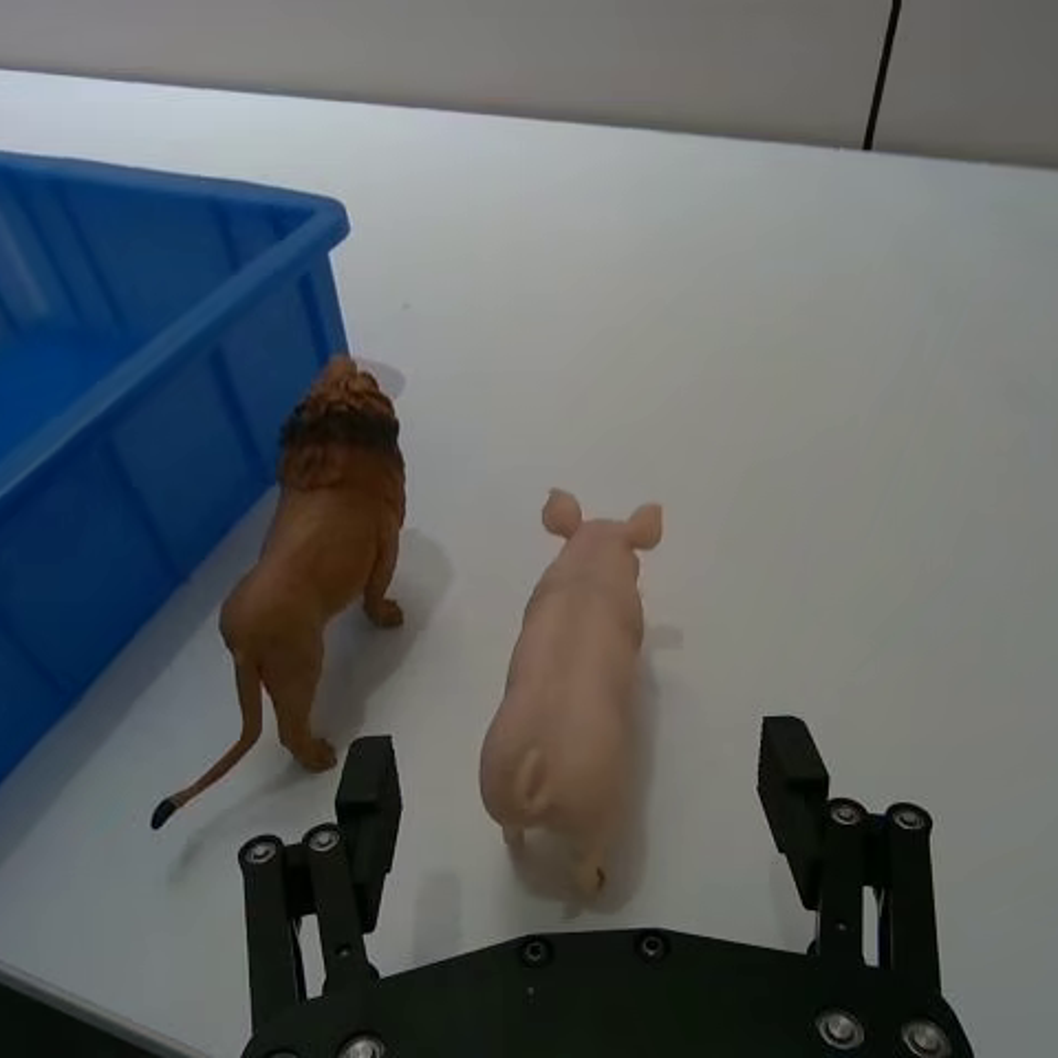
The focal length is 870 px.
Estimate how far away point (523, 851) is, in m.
0.21
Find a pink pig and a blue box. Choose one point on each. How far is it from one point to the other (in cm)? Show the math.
Pink pig: at (554, 759), depth ≈ 17.4 cm
Blue box: at (89, 340), depth ≈ 36.5 cm
Difference in the image plane ≈ 23.4 cm
Depth difference = 36.5 - 17.4 = 19.1 cm
Distance = √(difference in the image plane² + depth difference²) = √(23.4² + 19.1²) = 30.2 cm
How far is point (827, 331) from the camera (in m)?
0.35
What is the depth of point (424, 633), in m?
0.26
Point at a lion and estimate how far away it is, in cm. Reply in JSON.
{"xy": [333, 534], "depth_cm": 21.2}
